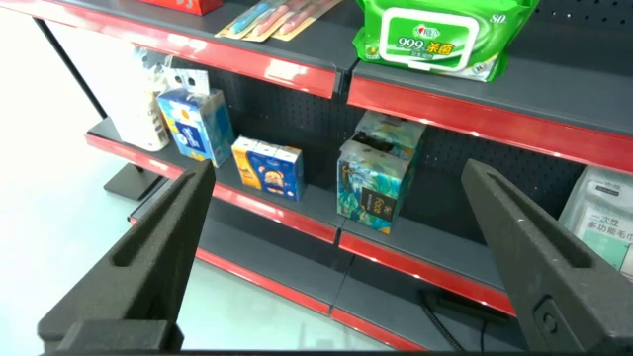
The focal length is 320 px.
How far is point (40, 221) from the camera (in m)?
1.382
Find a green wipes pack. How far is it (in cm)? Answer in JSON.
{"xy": [447, 38], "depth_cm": 39.2}
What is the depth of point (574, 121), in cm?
36.8
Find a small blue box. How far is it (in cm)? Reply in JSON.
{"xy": [194, 112], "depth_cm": 74.4}
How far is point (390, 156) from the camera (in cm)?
62.0
